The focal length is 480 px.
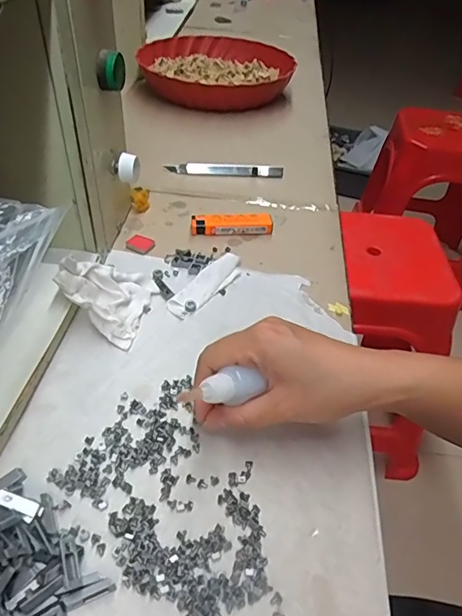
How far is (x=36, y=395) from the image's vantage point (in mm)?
322

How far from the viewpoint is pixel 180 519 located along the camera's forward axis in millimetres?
266

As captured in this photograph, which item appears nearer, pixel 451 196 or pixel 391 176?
pixel 391 176

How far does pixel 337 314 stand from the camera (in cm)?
39.7

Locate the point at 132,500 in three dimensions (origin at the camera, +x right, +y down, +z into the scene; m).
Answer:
(-0.057, 0.111, 0.273)

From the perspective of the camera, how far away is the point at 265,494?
278mm

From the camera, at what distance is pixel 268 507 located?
273 mm

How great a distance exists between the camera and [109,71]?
0.363 meters

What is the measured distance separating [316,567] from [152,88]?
2.155 feet

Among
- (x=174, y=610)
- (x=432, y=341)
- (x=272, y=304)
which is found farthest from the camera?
(x=432, y=341)

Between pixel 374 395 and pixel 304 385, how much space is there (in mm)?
40

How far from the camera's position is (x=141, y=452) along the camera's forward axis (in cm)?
29.6

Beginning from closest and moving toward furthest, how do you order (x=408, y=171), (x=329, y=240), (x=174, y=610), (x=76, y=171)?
(x=174, y=610)
(x=76, y=171)
(x=329, y=240)
(x=408, y=171)

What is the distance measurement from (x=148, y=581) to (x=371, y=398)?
0.499ft

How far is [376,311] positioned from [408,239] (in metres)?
0.187

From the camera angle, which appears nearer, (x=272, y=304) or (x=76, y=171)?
(x=76, y=171)

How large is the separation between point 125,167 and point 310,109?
1.369 feet

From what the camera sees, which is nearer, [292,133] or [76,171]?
[76,171]

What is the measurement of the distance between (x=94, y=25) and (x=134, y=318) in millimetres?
218

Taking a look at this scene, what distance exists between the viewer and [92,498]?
273 mm

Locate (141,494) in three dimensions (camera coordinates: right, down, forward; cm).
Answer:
(-5.2, 10.8, 27.7)

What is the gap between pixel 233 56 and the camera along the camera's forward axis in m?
0.796

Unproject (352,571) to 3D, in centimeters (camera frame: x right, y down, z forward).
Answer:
(6.5, 14.0, 25.4)
